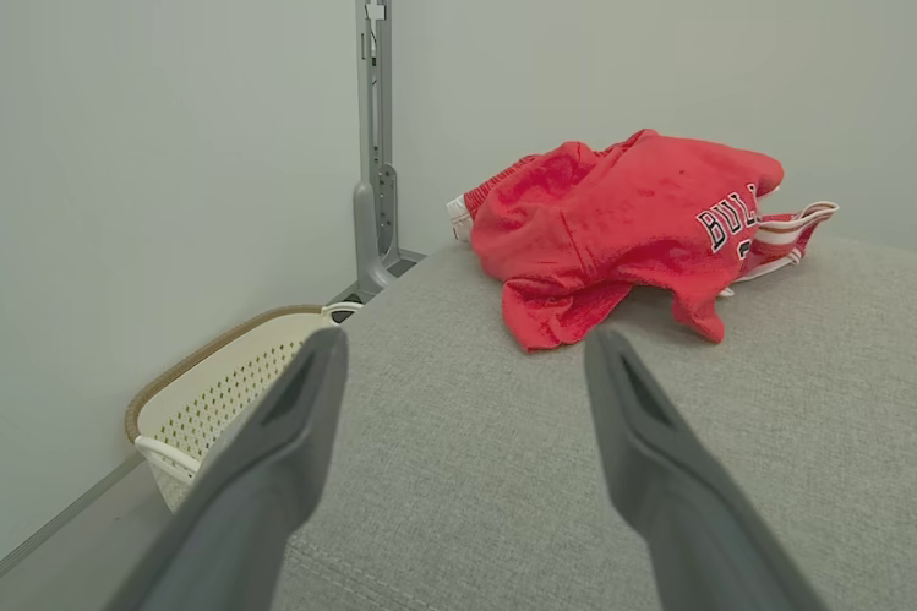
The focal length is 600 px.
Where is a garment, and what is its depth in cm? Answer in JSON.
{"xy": [594, 222], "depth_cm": 37.0}
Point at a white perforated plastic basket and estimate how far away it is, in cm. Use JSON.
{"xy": [186, 405], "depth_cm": 67.6}
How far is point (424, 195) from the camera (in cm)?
106.4
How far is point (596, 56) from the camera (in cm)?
82.9
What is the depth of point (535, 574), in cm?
24.8
